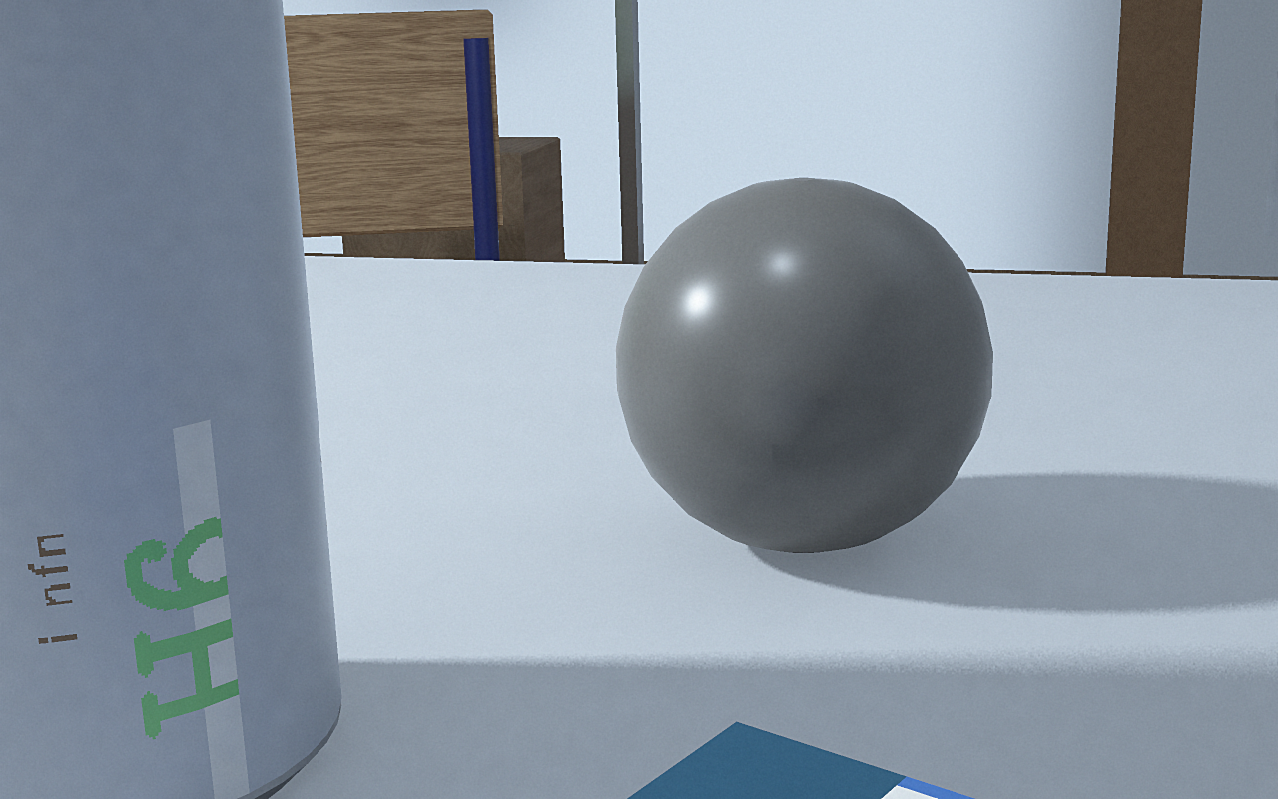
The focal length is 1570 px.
**Question:** Range to the ball at pixel (804, 365)? Answer in a sentence.
**Answer:** The ball at pixel (804, 365) is at a depth of 21.1 cm.

**Question:** Work out how far point (611, 335) is from the ball at pixel (804, 365). Answer in a sentence.
**Answer:** The distance separating point (611, 335) and the ball at pixel (804, 365) is roughly 17.2 cm.

**Question:** Depth to point (193, 387), please. Answer in a sentence.
**Answer:** The depth of point (193, 387) is 15.4 cm.

**Question:** Point (611, 335) is how far from the camera? Answer in a sentence.
**Answer:** The camera's distance to point (611, 335) comes out to 38.1 cm.

**Question:** Tell me the distance from the viewpoint to point (221, 273). Answer in a sentence.
**Answer:** From where the picture was taken, point (221, 273) is about 15.5 cm away.

**Question:** How far off is point (172, 235) from whoever took this picture? Answer in a sentence.
**Answer:** The estimated depth of point (172, 235) from the camera is 15.0 cm.

**Question:** Check if point (1195, 648) is closer to camera than point (204, 672). Return a boolean.
**Answer:** false

**Question:** Give the depth of point (226, 394) relative to the camera. Answer in a sentence.
**Answer:** The camera sees point (226, 394) at a depth of 15.7 cm.

